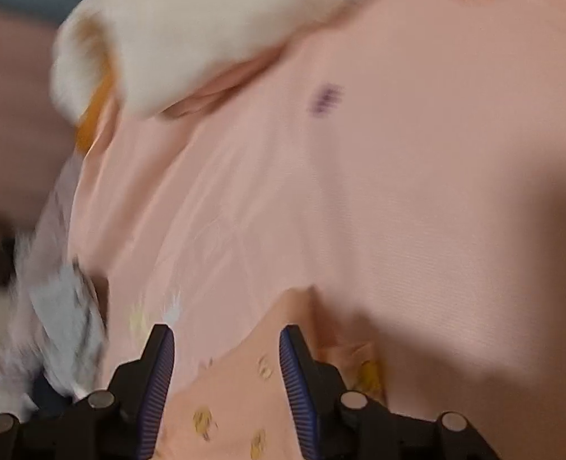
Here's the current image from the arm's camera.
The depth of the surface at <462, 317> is 0.114 m.
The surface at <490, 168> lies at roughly 0.117 m from the camera.
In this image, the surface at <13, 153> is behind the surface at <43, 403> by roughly 0.485 m.
